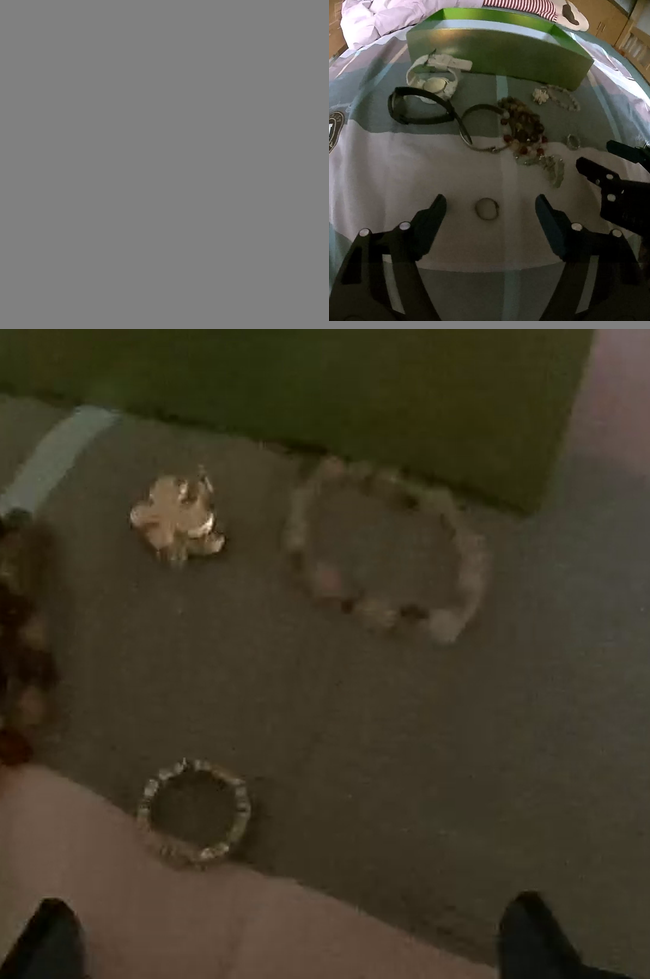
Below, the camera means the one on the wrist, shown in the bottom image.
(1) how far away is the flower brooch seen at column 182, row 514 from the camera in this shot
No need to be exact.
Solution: 17 cm.
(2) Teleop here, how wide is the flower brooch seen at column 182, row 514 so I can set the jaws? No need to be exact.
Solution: 2 cm.
